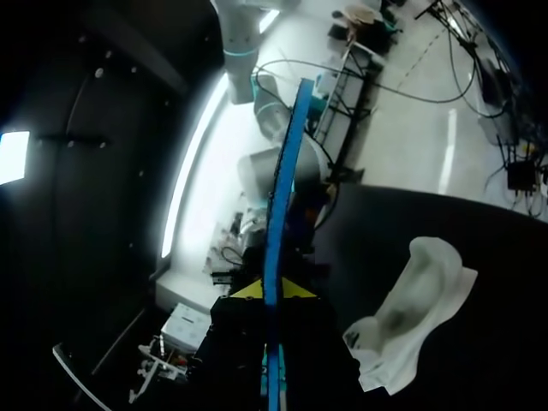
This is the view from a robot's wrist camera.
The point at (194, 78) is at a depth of 2.472 m.
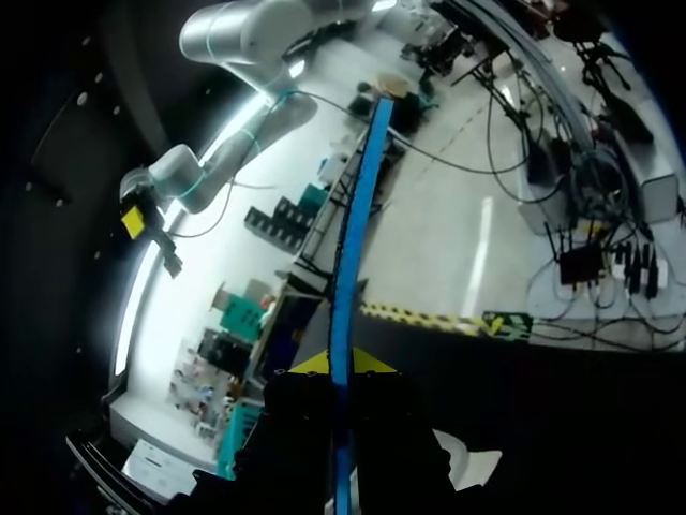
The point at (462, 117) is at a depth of 2.042 m.
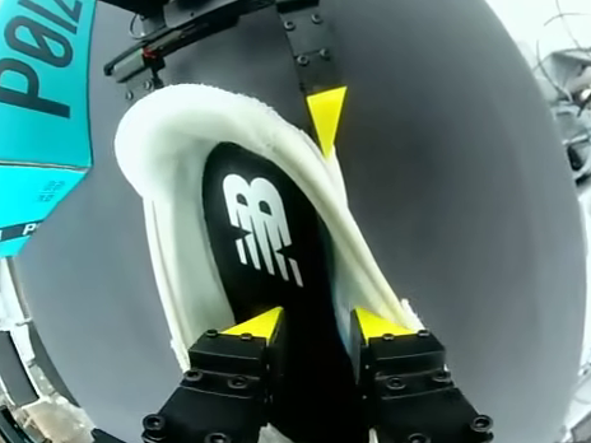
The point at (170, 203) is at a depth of 0.097 m.
